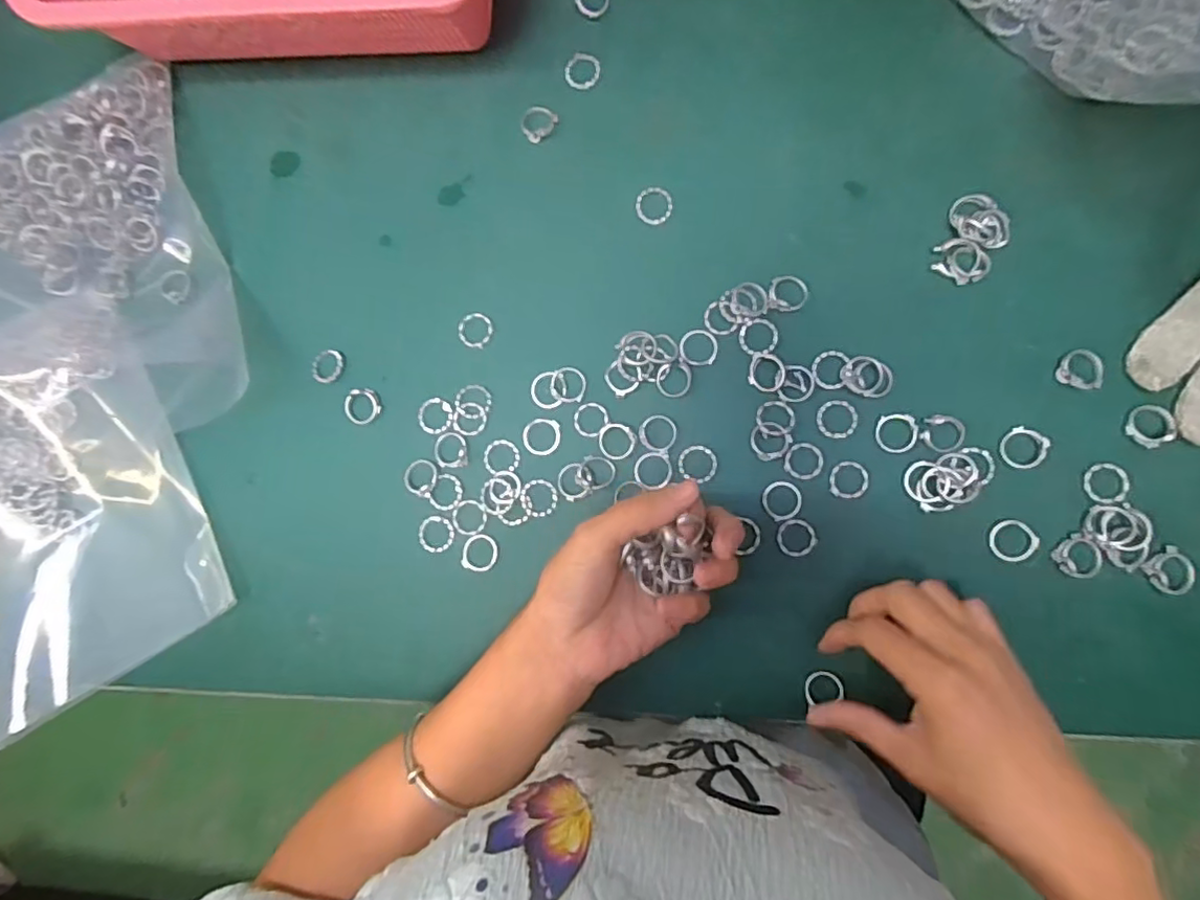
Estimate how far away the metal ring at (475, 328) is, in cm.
39.1
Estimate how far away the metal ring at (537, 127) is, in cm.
39.7
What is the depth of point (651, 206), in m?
0.380
